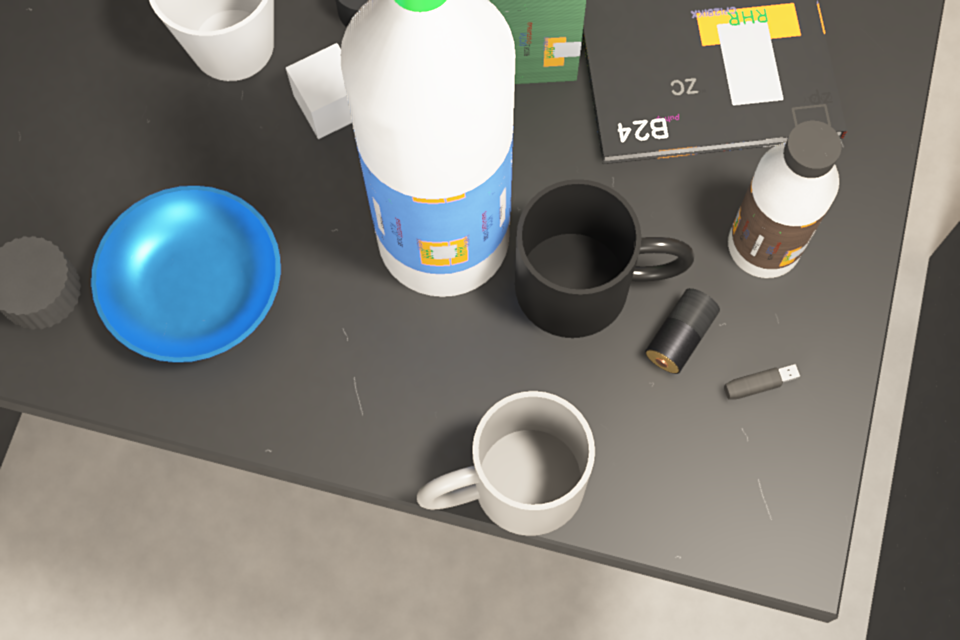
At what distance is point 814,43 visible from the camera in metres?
0.925

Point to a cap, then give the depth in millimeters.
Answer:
(36, 283), 853 millimeters

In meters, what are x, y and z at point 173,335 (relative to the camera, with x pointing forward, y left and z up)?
(0.865, 0.198, -0.010)

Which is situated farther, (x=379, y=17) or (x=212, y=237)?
(x=212, y=237)

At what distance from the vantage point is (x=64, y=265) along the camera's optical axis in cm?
85.7

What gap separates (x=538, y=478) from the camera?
0.834 m

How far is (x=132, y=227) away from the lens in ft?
2.879

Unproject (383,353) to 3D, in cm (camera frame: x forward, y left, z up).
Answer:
(86.6, 6.2, -2.2)

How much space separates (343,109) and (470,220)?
6.89 inches

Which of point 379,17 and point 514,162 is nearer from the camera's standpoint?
point 379,17

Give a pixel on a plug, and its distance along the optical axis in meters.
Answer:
(759,382), 0.845 meters

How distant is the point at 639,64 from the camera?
92.1 cm

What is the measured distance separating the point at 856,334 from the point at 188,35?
472 mm

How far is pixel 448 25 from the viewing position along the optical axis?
62.3cm

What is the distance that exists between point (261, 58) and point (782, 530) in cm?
46.8

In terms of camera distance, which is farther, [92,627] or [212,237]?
[92,627]

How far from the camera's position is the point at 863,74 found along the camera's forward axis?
930 millimetres

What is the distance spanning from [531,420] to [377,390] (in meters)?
0.105

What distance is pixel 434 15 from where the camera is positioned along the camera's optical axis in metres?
0.613
